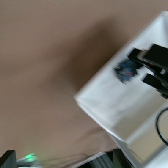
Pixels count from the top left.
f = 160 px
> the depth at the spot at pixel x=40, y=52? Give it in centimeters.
41.3 centimeters
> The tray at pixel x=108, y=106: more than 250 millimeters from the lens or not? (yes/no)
yes
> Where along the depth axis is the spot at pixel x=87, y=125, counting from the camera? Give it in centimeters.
66.0 centimeters
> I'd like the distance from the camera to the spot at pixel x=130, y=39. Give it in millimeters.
520 millimeters
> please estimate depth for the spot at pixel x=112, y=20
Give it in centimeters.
45.9 centimeters
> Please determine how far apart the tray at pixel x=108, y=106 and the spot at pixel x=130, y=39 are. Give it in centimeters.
22.6 centimeters
